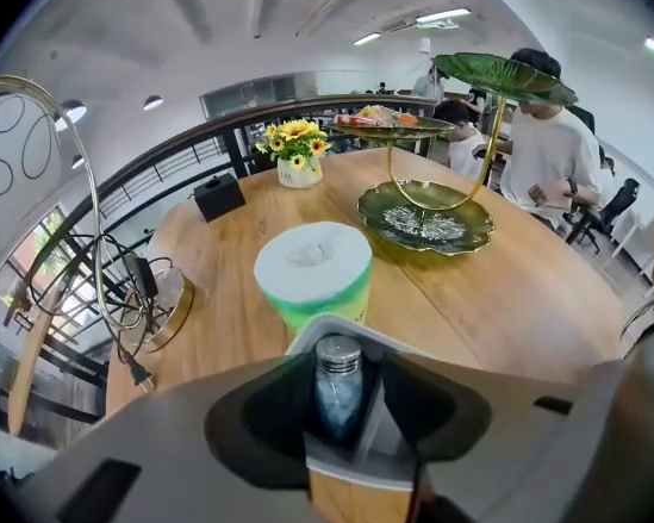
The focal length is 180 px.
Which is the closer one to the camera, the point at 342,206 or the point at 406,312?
the point at 406,312

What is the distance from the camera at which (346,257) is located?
138mm

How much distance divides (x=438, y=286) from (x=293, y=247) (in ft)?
0.66

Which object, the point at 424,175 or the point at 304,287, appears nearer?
the point at 304,287

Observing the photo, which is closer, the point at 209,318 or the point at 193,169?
the point at 209,318

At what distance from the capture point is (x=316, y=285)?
0.12 meters

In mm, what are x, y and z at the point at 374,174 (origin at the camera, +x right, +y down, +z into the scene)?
(140, -264, 504)

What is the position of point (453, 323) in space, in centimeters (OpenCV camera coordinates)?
(15.3, 7.5, 18.3)

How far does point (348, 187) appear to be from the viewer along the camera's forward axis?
45.4cm

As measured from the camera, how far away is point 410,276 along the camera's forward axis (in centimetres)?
24.0

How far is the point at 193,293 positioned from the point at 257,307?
13.6cm

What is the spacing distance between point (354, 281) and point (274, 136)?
1.432ft

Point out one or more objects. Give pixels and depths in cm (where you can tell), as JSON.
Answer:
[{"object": "sunflower vase", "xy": [294, 156], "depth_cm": 38.7}, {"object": "white lid", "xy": [312, 278], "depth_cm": 12.8}, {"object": "green leaf-shaped tiered dish stand", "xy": [424, 217], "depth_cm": 30.8}, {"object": "container", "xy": [315, 327], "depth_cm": 12.1}, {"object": "black box", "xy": [218, 197], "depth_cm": 41.1}, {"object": "tangled cable", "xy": [155, 303]}]

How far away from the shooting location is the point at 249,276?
280mm

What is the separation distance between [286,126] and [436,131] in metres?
0.36

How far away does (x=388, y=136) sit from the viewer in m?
0.20

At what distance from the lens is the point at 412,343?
6.96 inches

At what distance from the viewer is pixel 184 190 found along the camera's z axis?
12.460 feet
